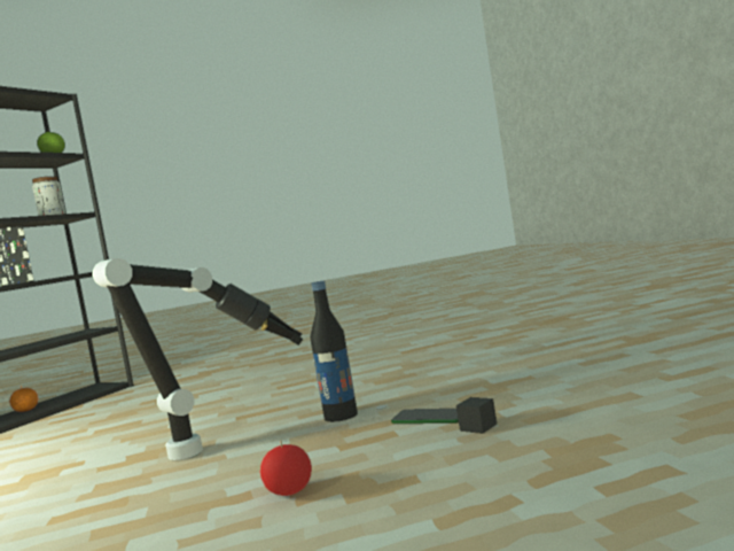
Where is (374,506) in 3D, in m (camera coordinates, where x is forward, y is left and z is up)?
(0.888, -0.011, -0.333)

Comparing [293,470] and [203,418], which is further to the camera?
[203,418]

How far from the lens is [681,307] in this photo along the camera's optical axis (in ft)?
6.27

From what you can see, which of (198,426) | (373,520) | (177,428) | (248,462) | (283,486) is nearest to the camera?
(373,520)

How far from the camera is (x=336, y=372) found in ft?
4.31

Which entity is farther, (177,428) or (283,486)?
(177,428)

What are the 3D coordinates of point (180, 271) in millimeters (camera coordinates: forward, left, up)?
(1326, 401, 9)

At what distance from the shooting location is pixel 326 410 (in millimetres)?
1329

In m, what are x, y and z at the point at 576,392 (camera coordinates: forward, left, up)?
(1.255, -0.427, -0.237)

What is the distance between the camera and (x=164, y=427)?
150.5cm

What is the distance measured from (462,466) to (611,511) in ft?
0.85

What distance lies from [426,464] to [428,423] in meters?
0.20

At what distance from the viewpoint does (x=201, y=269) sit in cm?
136.6

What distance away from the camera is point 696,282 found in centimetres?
229.4

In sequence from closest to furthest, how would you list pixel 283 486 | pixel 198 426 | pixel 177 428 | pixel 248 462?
1. pixel 283 486
2. pixel 248 462
3. pixel 177 428
4. pixel 198 426

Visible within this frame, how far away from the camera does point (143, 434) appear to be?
147.4 centimetres

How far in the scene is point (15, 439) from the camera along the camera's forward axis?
64.45 inches

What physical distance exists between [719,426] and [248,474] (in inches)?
30.93

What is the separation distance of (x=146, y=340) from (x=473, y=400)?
2.098 ft

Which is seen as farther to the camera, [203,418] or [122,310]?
[203,418]

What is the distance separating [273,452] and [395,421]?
1.109ft

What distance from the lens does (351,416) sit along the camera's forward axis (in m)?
1.33

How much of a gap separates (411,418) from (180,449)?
1.524ft
